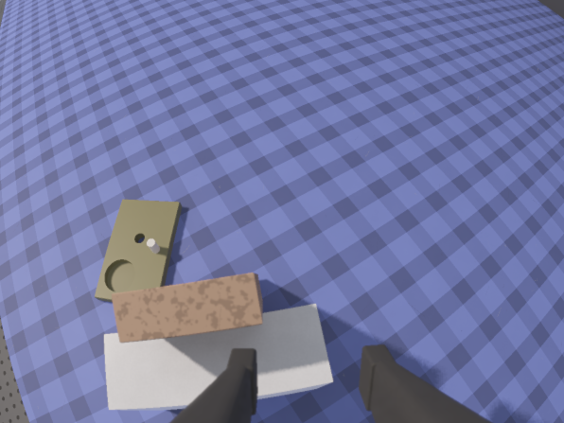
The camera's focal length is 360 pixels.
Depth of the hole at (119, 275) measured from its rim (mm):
6 millimetres
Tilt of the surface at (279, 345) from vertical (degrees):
90 deg
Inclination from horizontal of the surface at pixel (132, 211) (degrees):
0 deg
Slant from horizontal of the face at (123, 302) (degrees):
20 deg
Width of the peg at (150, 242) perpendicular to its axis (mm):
7 millimetres
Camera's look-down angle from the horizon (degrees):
60 deg
